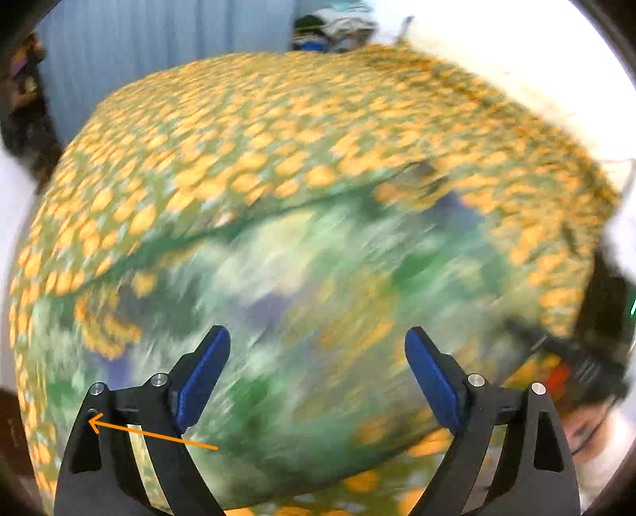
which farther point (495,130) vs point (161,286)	point (495,130)
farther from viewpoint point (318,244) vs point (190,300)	point (318,244)
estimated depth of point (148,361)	18.4 cm
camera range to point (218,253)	26.6 cm
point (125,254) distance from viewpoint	24.9 cm
